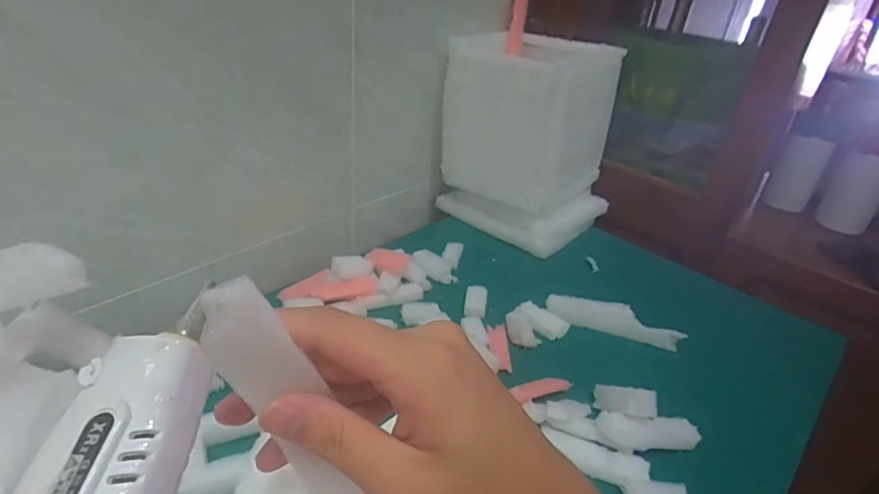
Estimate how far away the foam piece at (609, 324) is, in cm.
70.5
